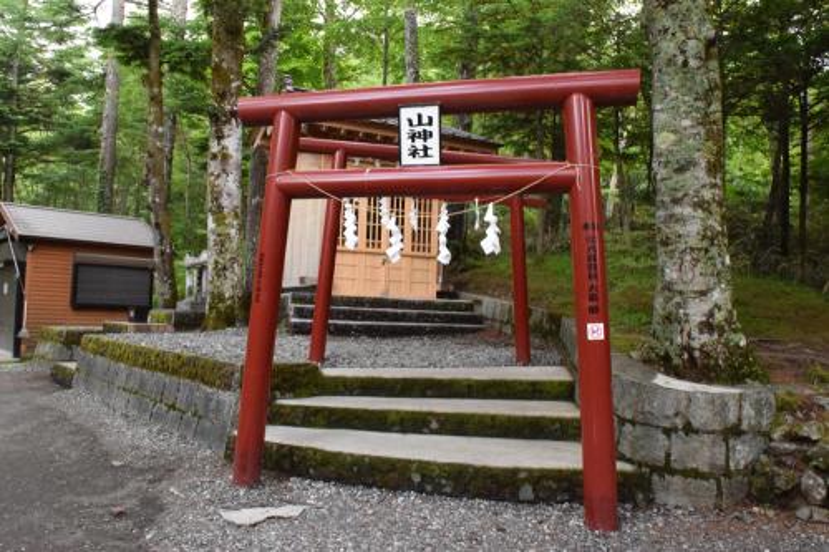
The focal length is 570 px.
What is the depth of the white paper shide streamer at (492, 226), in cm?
372.1
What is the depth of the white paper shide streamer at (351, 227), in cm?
437.7
